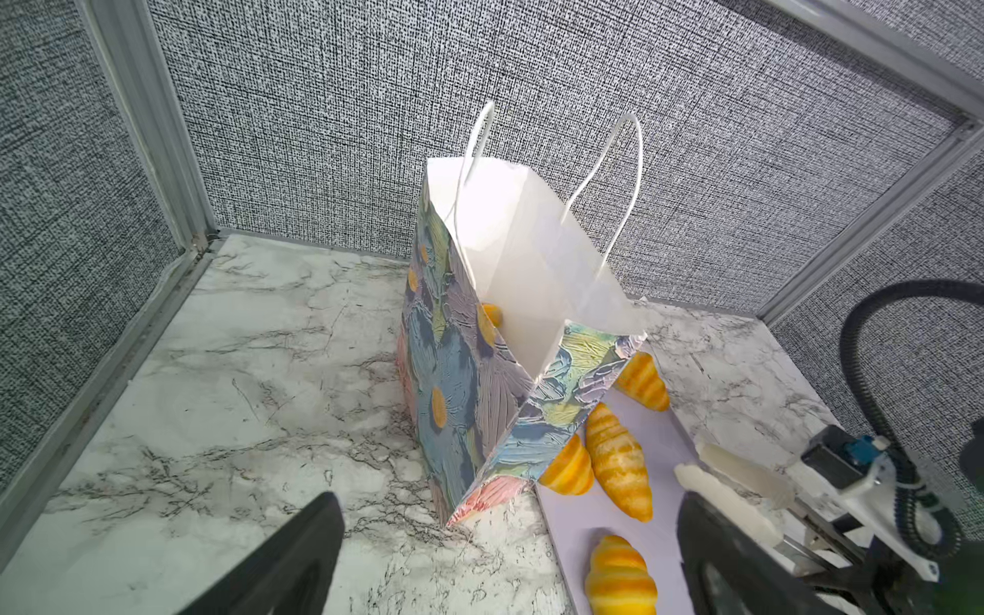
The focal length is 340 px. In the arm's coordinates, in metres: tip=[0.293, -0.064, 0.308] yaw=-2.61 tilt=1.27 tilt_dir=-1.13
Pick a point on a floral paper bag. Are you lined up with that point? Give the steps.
Floral paper bag: pixel (468, 383)
Where the gripper would land if lowered vertically: below the image
Offset right in the image ≈ 0.009 m
Offset up in the image ≈ 0.119 m
Image right, in the arm's axes = (cos(yaw), sin(yaw)) = (cos(-2.61), sin(-2.61)) = (-0.862, -0.507)
Image up, in the arm's axes = (-sin(yaw), cos(yaw)) = (0.507, -0.862)
Move = offset right × image right + offset up × image up = 0.009 × (-0.862, -0.507) + 0.119 × (0.507, -0.862) = (0.053, -0.107) m
Goal = tip + move = (0.293, -0.064) + (0.053, -0.107) = (0.346, -0.171) m
Length of the move = √(0.053² + (-0.107)²) = 0.119 m
Lined up (within 0.02 m)? 0.119 ≥ 0.02, so no
